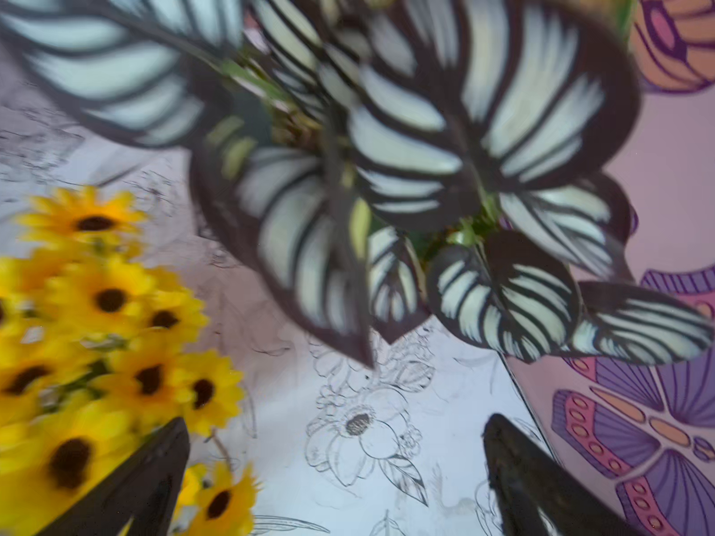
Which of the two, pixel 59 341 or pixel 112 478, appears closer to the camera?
pixel 112 478

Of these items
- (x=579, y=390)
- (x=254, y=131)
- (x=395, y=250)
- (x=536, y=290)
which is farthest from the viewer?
(x=579, y=390)

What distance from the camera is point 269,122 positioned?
9.3 cm

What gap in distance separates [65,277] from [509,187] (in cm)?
15.5

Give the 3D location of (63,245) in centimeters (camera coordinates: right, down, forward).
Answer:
(-11.5, -0.8, 10.9)

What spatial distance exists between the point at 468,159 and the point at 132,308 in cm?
13.6

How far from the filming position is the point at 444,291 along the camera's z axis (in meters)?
0.132

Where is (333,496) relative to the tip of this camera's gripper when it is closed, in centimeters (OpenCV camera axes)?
(-1.4, 12.3, 15.0)

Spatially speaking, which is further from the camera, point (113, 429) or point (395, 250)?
point (395, 250)

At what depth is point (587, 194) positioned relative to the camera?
0.329 feet

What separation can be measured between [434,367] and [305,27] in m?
0.293

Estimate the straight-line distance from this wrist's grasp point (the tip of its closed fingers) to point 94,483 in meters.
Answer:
0.084

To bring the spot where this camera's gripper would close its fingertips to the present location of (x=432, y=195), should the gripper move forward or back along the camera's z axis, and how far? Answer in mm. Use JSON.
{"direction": "back", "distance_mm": 17}

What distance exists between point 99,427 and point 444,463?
0.885 feet

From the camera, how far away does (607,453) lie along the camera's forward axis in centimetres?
27.6

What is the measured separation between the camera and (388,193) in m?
0.077

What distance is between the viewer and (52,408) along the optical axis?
9.8cm

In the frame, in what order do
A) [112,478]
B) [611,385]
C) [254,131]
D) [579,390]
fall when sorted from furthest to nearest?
[579,390] → [611,385] → [254,131] → [112,478]

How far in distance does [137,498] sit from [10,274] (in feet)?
0.305

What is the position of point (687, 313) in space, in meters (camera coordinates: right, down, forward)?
(0.101, 0.013, 0.100)

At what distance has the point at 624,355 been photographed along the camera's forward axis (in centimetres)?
12.0

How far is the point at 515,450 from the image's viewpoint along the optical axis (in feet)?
0.275

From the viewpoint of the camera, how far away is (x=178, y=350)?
13.8cm

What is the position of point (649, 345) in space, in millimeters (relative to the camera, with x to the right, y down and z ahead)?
(101, 25, 113)

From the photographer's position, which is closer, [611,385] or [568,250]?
[568,250]

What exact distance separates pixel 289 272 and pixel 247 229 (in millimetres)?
16

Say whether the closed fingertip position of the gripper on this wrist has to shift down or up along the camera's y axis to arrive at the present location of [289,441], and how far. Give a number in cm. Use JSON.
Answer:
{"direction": "down", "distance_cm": 8.6}
